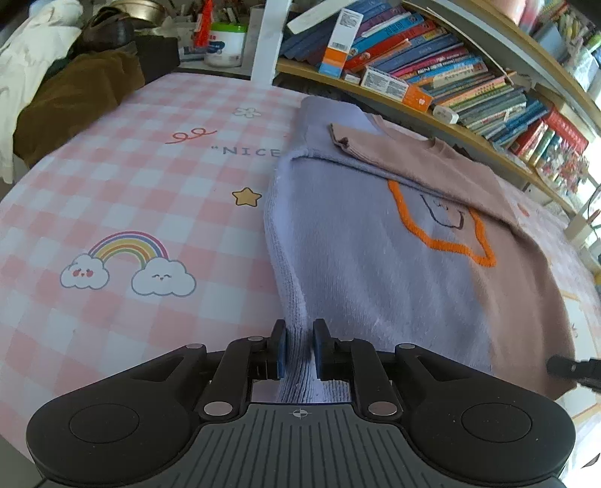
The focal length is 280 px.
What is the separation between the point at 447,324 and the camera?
197mm

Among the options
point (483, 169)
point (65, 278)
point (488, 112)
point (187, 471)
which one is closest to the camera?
point (187, 471)

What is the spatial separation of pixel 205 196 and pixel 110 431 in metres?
0.209

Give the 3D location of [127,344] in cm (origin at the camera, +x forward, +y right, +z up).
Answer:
(13.9, -10.4, -5.0)

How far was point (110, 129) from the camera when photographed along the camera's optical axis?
263mm

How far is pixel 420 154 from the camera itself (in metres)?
0.358

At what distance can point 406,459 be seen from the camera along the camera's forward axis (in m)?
0.043

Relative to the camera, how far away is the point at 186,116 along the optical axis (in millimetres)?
311

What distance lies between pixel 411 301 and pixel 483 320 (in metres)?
0.078

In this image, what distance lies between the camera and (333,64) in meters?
0.433

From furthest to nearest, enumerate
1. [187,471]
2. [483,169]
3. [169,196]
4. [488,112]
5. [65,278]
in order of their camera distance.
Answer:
[488,112]
[483,169]
[169,196]
[65,278]
[187,471]

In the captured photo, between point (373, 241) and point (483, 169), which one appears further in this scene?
point (483, 169)

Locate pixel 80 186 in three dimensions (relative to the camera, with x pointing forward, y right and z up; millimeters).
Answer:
(200, -211, 71)

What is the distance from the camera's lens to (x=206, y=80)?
0.412 m

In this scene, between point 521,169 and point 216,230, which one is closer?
point 216,230

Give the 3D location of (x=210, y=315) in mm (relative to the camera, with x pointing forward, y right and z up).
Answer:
(166, -57, -34)

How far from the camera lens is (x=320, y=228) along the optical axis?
22.5 cm

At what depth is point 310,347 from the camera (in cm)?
13.3

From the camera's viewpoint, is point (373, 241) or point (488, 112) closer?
point (373, 241)

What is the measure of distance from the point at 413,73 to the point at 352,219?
0.454 m

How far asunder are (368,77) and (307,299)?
47.5 cm

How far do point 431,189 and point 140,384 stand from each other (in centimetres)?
34.3

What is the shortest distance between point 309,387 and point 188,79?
0.521 m
